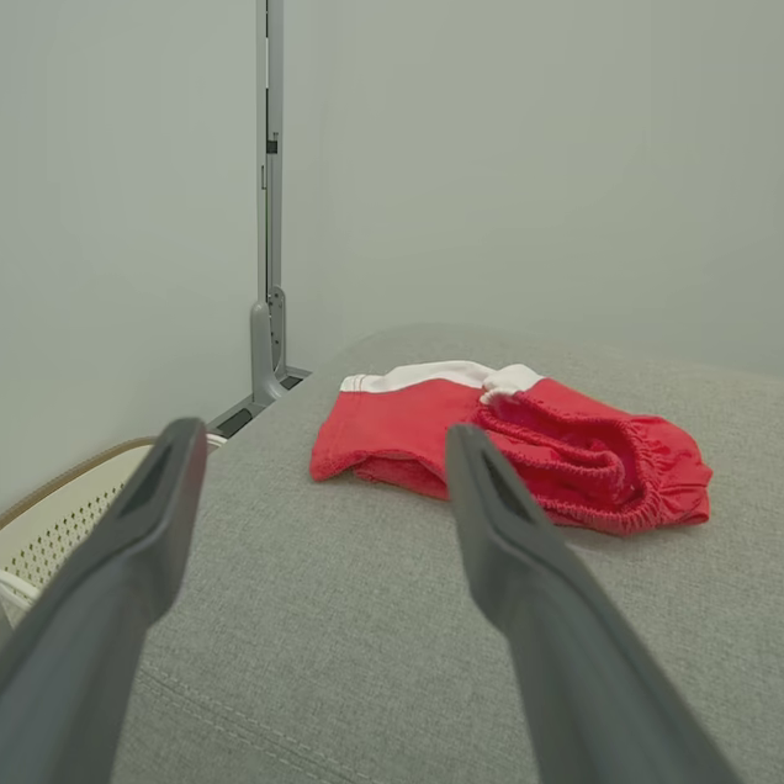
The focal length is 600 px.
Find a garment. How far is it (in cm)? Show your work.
Location: (543, 446)
Endpoints: (333, 407), (711, 476)
Apparent size = sqrt((711 - 333)^2 + (476 - 407)^2) = 384 px
True size: about 24.0 cm
Depth = focal length * true size / apparent size = 600 * 24.0 / 384 = 37.5 cm
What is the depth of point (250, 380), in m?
1.076
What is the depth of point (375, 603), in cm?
29.4
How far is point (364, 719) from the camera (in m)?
0.255
